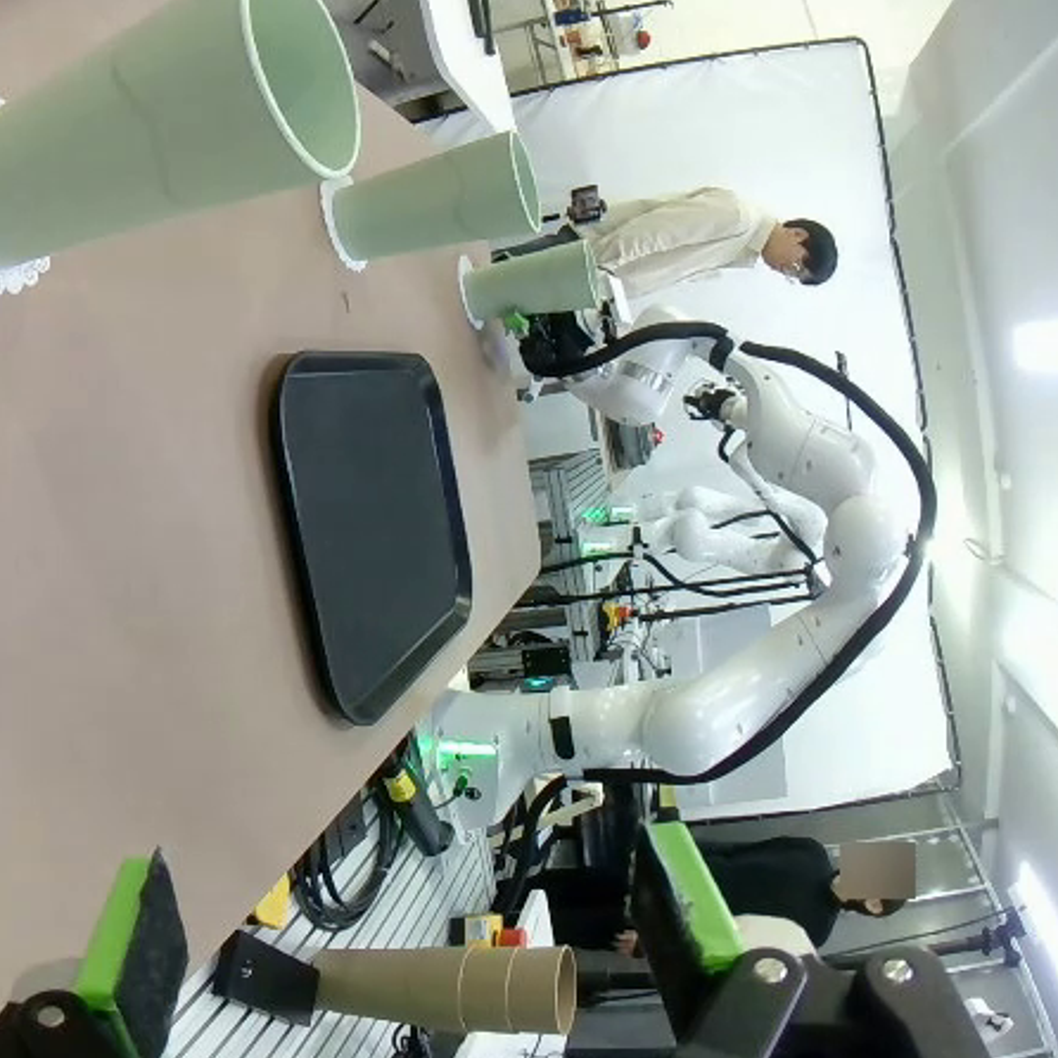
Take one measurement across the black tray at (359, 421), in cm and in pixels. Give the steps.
Physical size ≈ 28.2 cm
Opposite edges: (346, 355), (405, 691)
Size in the image = sqrt((405 - 346)^2 + (691 - 355)^2) = 341 px
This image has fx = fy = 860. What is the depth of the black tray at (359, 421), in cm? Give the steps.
Depth = focal length * physical size / size in the image = 860 * 28.2 / 341 = 71.1 cm
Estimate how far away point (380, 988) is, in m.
0.725
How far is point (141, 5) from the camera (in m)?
0.438
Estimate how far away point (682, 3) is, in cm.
356.9
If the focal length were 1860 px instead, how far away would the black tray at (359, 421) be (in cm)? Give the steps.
Depth = focal length * physical size / size in the image = 1860 * 28.2 / 341 = 153.8 cm
